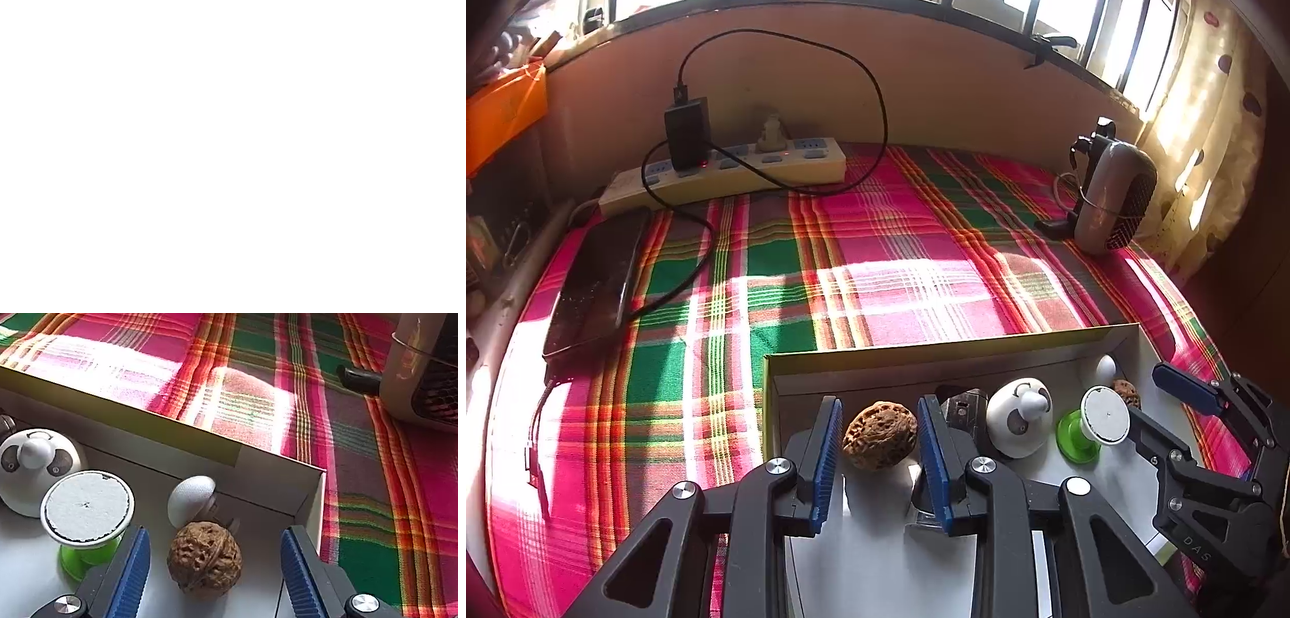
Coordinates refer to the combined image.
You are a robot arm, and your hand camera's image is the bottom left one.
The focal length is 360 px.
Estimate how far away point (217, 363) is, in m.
0.26
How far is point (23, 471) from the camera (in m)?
0.14
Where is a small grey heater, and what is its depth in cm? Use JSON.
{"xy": [456, 339], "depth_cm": 19.0}
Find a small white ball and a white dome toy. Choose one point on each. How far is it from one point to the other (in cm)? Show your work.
Small white ball: at (190, 494), depth ≈ 14.0 cm
White dome toy: at (36, 462), depth ≈ 14.1 cm
Difference across the image ≈ 6.8 cm
Depth difference = 14.1 − 14.0 = 0.1 cm
Total distance = √(difference across the image² + depth difference²) = √(6.8² + 0.1²) = 6.8 cm
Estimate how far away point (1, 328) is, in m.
0.25
